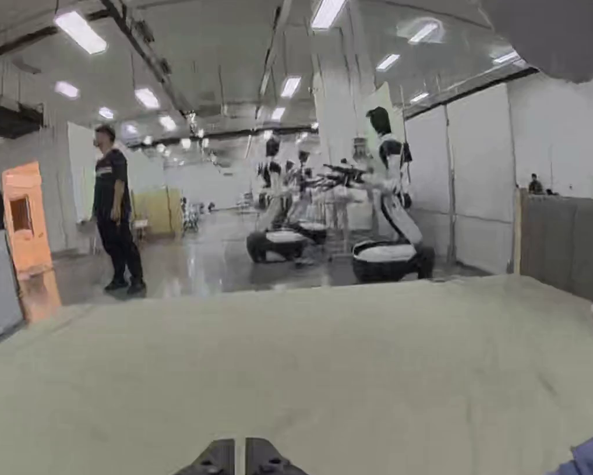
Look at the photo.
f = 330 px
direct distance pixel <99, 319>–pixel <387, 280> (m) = 2.33
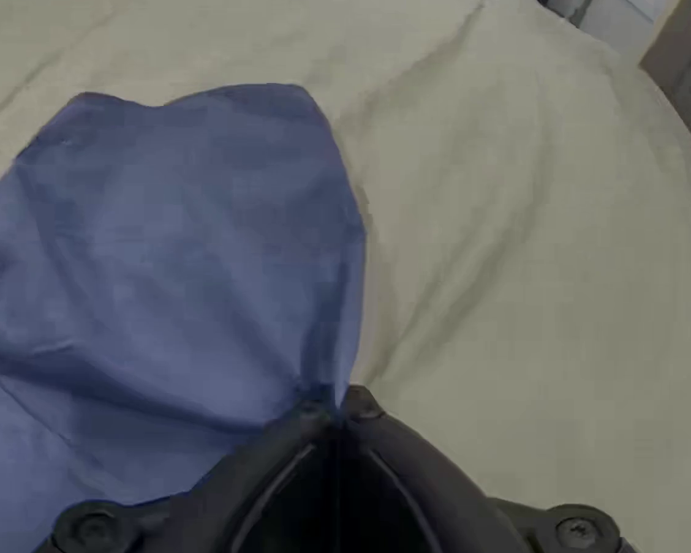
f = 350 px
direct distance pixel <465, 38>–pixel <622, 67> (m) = 0.50
